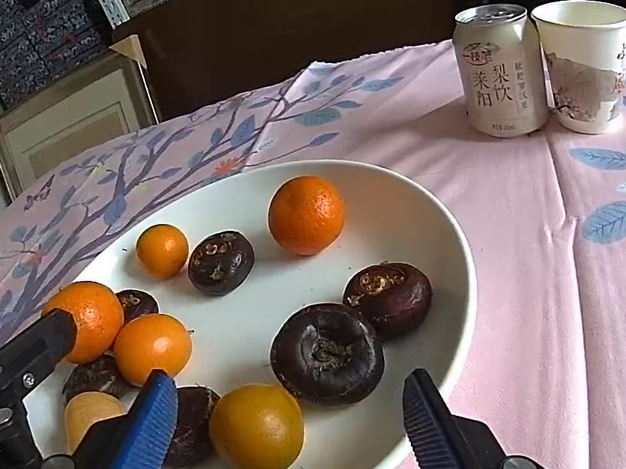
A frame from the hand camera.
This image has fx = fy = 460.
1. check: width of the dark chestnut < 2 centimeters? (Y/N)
N
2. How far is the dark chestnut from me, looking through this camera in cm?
18.1 centimeters
